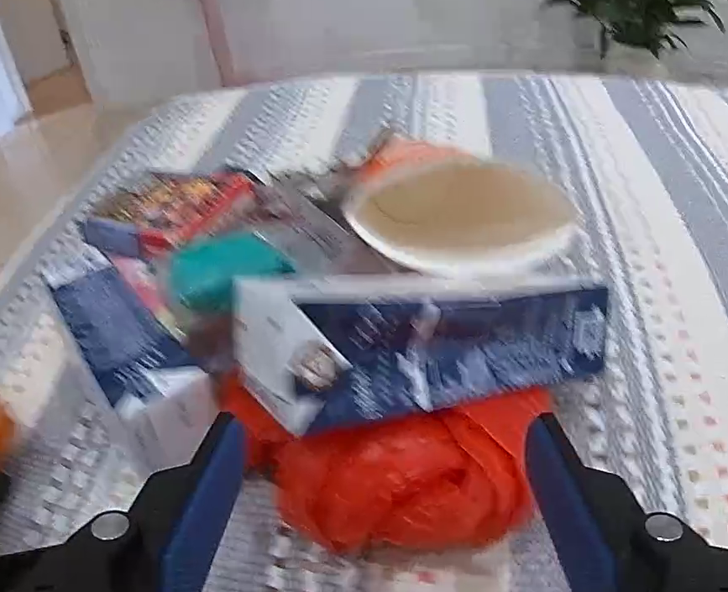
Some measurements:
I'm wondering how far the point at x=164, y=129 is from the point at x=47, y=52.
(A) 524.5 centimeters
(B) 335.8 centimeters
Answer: B
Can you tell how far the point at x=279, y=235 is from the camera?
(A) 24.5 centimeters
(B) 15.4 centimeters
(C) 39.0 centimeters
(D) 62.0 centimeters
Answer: A
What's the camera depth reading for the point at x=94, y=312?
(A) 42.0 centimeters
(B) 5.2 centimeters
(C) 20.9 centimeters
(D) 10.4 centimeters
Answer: C
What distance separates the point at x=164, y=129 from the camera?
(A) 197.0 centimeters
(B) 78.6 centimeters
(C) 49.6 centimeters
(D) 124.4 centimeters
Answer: C
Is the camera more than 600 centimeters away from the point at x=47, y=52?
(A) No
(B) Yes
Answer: A
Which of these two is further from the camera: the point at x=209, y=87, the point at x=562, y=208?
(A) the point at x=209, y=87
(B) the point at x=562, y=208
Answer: A
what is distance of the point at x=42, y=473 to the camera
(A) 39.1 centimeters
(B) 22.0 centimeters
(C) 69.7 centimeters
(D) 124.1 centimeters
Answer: B
